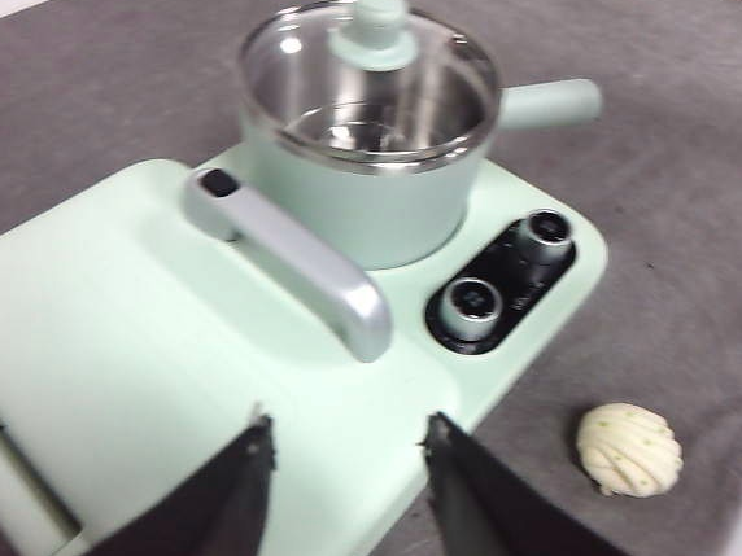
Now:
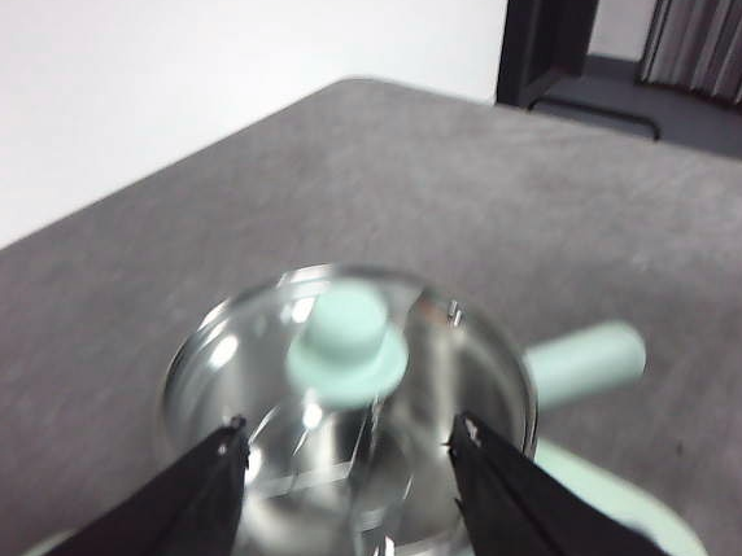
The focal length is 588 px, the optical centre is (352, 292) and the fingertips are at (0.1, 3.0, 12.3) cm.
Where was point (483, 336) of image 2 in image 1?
[477, 67]
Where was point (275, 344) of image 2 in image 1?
[324, 47]
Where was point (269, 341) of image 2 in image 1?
[320, 44]
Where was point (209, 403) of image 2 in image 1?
[275, 78]
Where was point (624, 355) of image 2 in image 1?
[582, 104]
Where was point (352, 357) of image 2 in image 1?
[377, 38]
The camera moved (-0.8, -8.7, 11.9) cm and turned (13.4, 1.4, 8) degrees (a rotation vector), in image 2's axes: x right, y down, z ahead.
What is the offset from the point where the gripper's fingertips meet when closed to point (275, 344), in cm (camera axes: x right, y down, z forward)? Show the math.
Match in image 1: (324, 47)
Lens distortion: small
Without the rotation = (324, 47) rotated by (-13.4, -1.4, -8) degrees = (289, 203)
Disparity in y = 203 − 344 = -141 px
Pixels from centre = 203 − 292 = -89 px
Depth = (focal length × move down − pixels from centre × move ahead) ÷ disparity = (588 × (-8.7) − (-89) × 11.9) ÷ (-141) = (-5115.6 − (-1059.1)) ÷ (-141) = -4056.5 ÷ (-141) = 28.8 cm
Right of the camera = (x − centre x) × depth ÷ focal length = (275 − 352) × 28.8 ÷ 588 = -3.8 cm
Down from the camera = (y − centre y) × depth ÷ focal length = (344 − 292) × 28.8 ÷ 588 = 2.5 cm
Offset = (right, down, depth) − fingertips = (-3.8, 2.5, 28.8) − (0.1, 3.0, 12.3) = (-3.9, -0.5, 16.5) cm
Between the fingers? no
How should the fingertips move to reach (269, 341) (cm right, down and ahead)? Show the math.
Match in image 1: (320, 44)
Lens distortion: small
Without the rotation = (320, 44) rotated by (-13.4, -1.4, -8) degrees = (285, 200)
Disparity in y = 200 − 341 = -141 px
Pixels from centre = 200 − 292 = -92 px
Depth = (focal length × move down − pixels from centre × move ahead) ÷ disparity = (588 × (-8.7) − (-92) × 11.9) ÷ (-141) = (-5115.6 − (-1094.8)) ÷ (-141) = -4020.8 ÷ (-141) = 28.5 cm
Right of the camera = (x − centre x) × depth ÷ focal length = (269 − 352) × 28.5 ÷ 588 = -4.0 cm
Down from the camera = (y − centre y) × depth ÷ focal length = (341 − 292) × 28.5 ÷ 588 = 2.4 cm
Offset = (right, down, depth) − fingertips = (-4.0, 2.4, 28.5) − (0.1, 3.0, 12.3) = (-4.1, -0.6, 16.2) cm
Between the fingers? no
